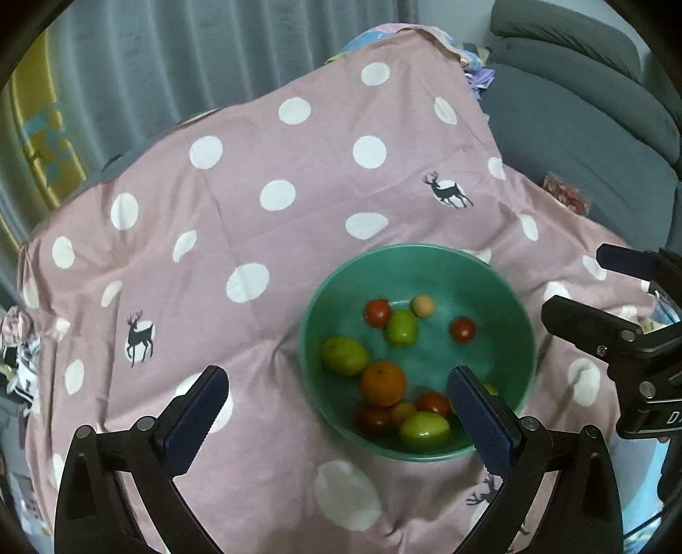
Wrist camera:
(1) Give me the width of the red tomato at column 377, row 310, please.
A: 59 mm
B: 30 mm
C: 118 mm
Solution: B: 30 mm
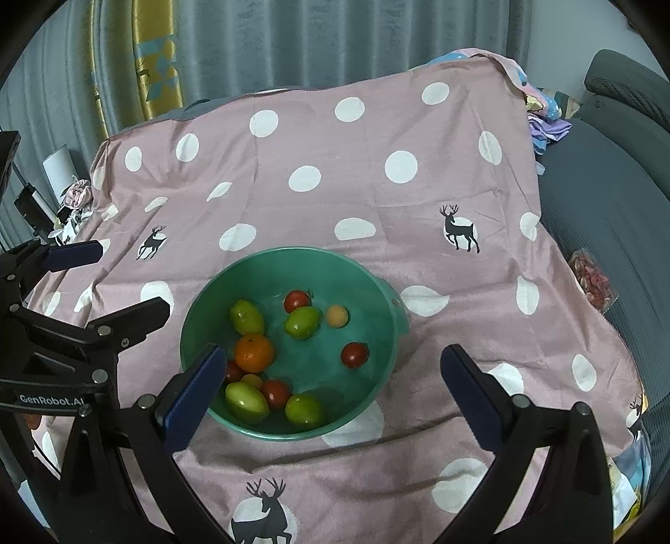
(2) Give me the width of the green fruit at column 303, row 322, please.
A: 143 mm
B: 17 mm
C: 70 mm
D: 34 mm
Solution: D: 34 mm
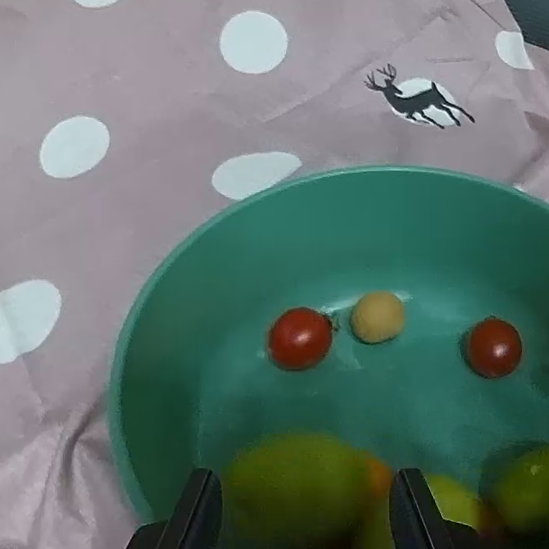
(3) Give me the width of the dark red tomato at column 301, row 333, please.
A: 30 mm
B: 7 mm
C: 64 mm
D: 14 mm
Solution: A: 30 mm
